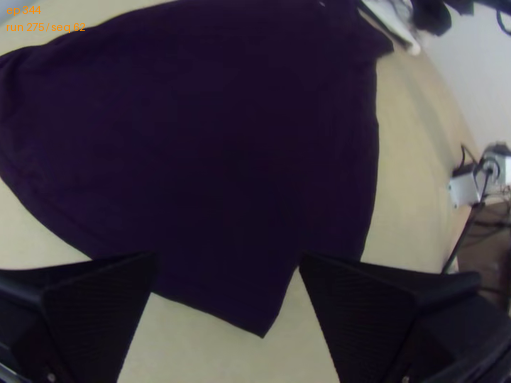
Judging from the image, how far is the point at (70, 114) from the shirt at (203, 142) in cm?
About 14.3 centimeters

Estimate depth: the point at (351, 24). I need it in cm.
About 35.4 centimeters

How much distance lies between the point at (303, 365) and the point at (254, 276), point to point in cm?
About 12.7 centimeters

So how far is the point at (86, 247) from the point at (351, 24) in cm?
About 52.2 centimeters

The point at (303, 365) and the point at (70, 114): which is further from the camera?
The point at (303, 365)

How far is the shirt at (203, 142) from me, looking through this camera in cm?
About 22.1 centimeters

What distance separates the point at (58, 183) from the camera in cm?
About 16.8 centimeters

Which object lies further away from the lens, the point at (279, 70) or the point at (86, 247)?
The point at (279, 70)

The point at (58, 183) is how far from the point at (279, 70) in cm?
About 26.6 centimeters

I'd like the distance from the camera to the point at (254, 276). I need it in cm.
About 21.7 centimeters

